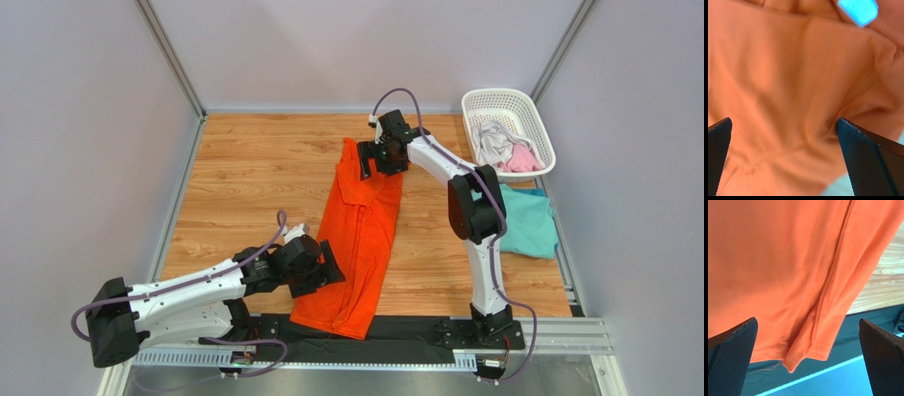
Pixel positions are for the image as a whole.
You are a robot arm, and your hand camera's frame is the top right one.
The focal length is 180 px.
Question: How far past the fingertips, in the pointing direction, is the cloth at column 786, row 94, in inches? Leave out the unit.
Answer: 1.4

